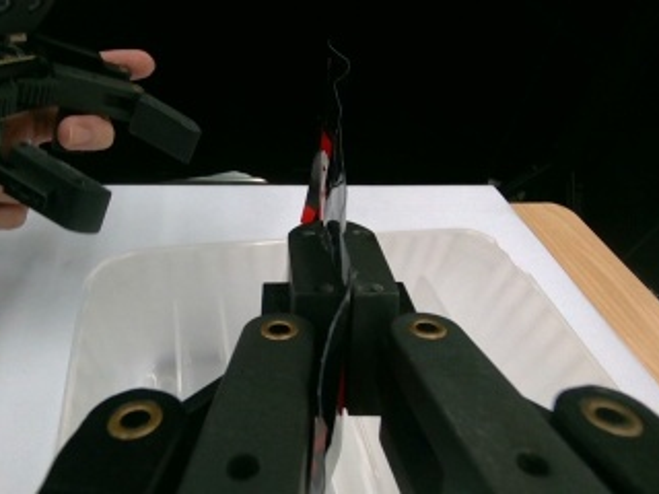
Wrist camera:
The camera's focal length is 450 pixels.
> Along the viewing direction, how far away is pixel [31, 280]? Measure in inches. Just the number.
12.2
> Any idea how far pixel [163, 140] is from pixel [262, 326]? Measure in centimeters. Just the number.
21.8
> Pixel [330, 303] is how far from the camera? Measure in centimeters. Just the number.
8.1
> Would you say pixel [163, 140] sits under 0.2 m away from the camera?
no
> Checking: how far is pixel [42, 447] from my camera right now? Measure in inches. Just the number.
9.1
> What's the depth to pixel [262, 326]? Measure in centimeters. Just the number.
7.5
